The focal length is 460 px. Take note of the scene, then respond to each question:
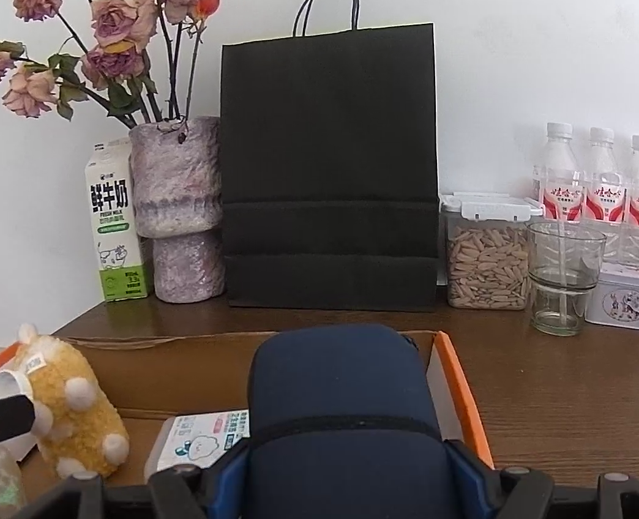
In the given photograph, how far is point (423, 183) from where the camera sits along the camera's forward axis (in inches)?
18.85

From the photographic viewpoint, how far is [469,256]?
0.495m

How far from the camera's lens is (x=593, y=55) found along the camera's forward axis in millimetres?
492

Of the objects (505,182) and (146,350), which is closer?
(146,350)

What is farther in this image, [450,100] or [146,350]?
[450,100]

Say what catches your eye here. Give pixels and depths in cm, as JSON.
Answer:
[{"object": "dark blue zipped case", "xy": [341, 424], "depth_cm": 11.8}, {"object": "worktop", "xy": [626, 387], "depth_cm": 31.8}, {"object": "milk carton", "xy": [111, 228], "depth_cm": 60.9}, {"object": "black paper bag", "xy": [328, 167], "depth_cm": 50.8}]

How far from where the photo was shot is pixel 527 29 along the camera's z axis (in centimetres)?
50.8

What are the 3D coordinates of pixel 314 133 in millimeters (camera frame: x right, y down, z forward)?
(-7, -144, 505)

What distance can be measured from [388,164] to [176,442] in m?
0.364

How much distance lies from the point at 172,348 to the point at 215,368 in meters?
0.035

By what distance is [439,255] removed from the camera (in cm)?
52.3

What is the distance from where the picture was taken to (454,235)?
0.496 metres

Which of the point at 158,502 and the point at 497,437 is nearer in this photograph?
the point at 158,502

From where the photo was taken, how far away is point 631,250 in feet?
1.628

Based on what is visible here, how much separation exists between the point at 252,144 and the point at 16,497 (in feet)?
1.429

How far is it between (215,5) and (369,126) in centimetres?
21.1

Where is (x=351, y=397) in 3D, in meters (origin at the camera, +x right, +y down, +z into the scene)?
(0.009, 0.040, 0.127)

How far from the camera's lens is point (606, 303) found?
442mm
